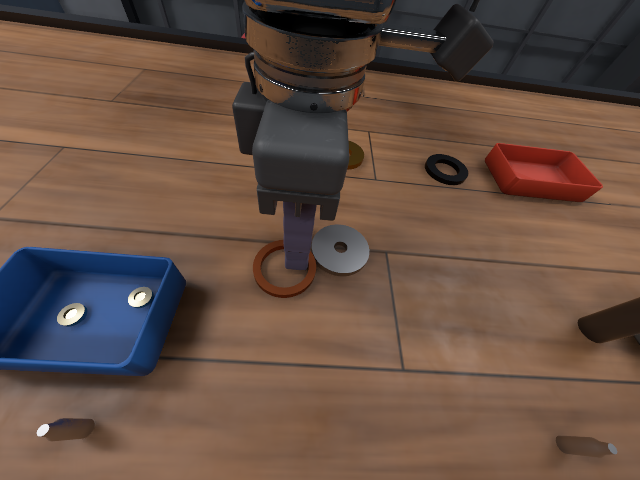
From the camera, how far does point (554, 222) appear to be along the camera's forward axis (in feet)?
1.223

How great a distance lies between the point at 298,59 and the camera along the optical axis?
0.372 feet

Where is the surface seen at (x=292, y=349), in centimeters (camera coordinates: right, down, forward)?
(-2.5, 10.1, 23.4)

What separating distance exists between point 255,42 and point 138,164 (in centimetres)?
32.1

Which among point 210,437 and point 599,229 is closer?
point 210,437

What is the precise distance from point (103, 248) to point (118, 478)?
0.206 m

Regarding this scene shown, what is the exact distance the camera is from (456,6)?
0.444 feet

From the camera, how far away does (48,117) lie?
38.8cm

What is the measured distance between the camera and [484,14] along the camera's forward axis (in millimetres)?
2056

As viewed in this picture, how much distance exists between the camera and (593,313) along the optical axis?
272mm

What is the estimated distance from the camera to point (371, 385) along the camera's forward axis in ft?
0.734

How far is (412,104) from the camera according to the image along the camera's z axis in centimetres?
54.1

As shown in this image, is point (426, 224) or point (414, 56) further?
point (414, 56)

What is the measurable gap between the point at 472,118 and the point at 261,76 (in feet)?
1.832

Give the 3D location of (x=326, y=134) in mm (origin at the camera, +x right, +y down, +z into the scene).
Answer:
(3, -53, 127)

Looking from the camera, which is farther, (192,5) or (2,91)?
(192,5)

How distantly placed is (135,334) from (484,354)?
0.327 metres

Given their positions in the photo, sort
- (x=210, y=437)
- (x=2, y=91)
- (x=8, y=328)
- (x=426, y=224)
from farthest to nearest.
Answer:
(x=2, y=91)
(x=426, y=224)
(x=8, y=328)
(x=210, y=437)

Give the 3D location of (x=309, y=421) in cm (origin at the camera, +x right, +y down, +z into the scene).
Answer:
(-0.8, 14.6, 20.4)

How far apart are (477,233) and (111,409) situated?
0.425m

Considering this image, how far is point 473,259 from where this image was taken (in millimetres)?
317

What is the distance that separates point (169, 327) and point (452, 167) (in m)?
0.454

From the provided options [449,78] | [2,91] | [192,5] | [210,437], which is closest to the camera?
[210,437]
